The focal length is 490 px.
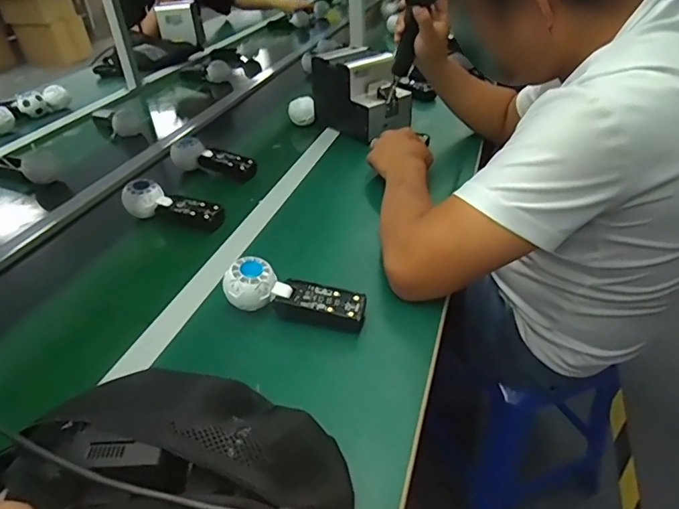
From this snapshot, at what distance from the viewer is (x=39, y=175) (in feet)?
3.102

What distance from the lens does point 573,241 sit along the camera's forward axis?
63.3 centimetres

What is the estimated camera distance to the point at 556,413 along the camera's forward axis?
1153mm

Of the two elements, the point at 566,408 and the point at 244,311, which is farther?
the point at 566,408

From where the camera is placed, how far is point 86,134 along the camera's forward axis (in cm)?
117.4

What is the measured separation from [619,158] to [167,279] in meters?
0.791

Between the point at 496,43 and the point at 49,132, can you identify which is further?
the point at 49,132

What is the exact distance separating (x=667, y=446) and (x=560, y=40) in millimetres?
1183

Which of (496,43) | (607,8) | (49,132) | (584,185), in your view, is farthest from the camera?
(49,132)

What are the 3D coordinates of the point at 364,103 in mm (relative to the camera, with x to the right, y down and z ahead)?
(51, -306, 989)

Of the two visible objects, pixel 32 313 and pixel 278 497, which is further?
pixel 32 313

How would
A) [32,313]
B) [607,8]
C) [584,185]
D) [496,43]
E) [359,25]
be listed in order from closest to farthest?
1. [584,185]
2. [607,8]
3. [496,43]
4. [32,313]
5. [359,25]

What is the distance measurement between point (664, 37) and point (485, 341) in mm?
486

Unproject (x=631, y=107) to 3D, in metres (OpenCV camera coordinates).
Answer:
(0.300, -0.151, 0.502)

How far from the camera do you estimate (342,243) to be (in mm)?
703

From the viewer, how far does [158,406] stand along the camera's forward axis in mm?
406

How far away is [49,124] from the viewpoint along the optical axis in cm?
131.6

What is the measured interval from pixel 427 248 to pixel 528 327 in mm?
307

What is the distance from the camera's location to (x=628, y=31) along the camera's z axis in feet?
1.856

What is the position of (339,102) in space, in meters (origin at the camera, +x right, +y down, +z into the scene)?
(0.001, -0.318, 1.021)

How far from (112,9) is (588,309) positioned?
1403 mm

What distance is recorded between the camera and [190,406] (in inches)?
16.19

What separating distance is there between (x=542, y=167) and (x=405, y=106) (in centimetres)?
54.2
